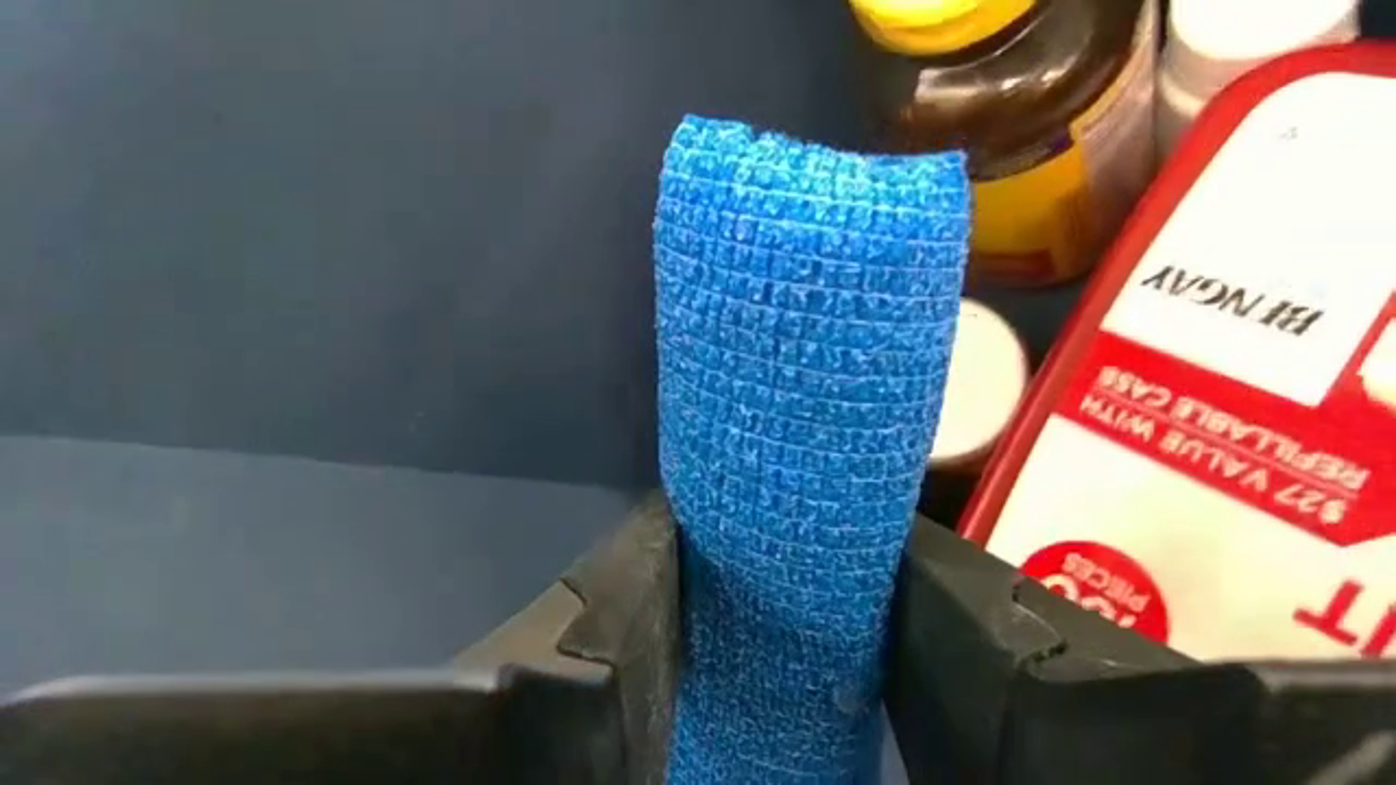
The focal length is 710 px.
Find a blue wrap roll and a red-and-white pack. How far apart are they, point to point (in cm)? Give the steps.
Blue wrap roll: at (812, 328), depth ~ 6.9 cm
Red-and-white pack: at (1222, 393), depth ~ 13.9 cm
Gap across the image ~ 9.2 cm
Depth gap = 13.9 - 6.9 = 7.0 cm
Distance = sqrt(gap across the image**2 + depth gap**2) = sqrt(9.2**2 + 7.0**2) = 11.6 cm
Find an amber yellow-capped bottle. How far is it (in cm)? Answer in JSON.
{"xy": [1017, 121], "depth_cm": 15.9}
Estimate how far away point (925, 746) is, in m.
0.078
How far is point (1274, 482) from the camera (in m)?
0.132
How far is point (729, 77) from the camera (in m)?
0.188
